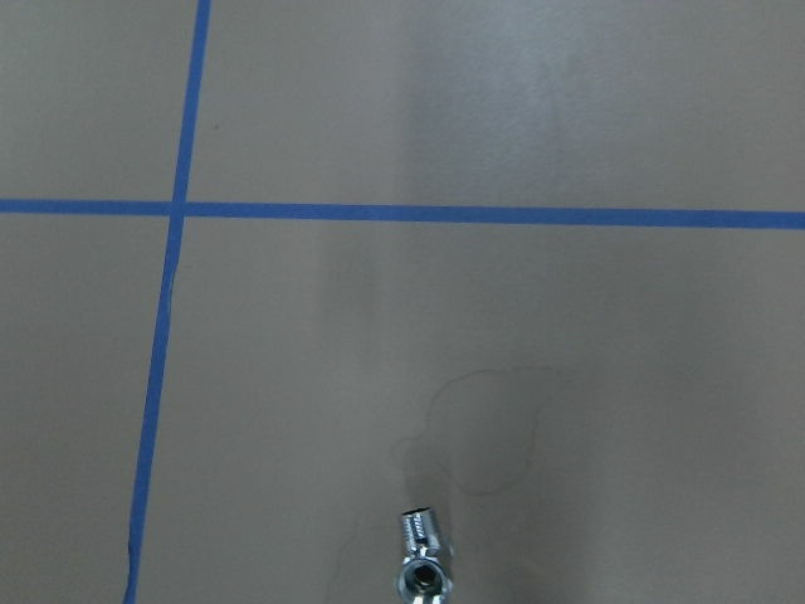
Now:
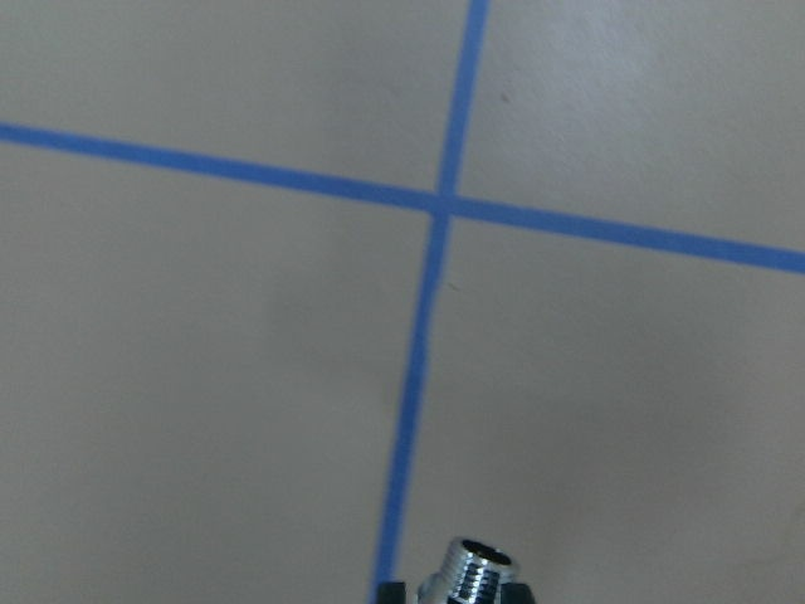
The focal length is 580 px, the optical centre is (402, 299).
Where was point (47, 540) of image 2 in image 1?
out of view
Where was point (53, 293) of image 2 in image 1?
out of view
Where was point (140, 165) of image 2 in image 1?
out of view
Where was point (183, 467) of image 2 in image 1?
out of view
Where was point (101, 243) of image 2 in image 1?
out of view
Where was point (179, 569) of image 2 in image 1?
out of view
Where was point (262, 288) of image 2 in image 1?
out of view
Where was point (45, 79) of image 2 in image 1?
out of view
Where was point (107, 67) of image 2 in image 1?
out of view
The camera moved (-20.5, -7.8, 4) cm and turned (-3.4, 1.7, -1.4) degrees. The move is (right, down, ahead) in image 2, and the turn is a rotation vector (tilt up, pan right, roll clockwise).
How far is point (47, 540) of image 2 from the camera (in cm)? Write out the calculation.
Same point in image 1: out of view, so can't triangulate
Depth ~ 31.7 cm
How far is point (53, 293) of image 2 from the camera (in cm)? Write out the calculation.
Same point in image 1: out of view, so can't triangulate
Depth ~ 32.6 cm
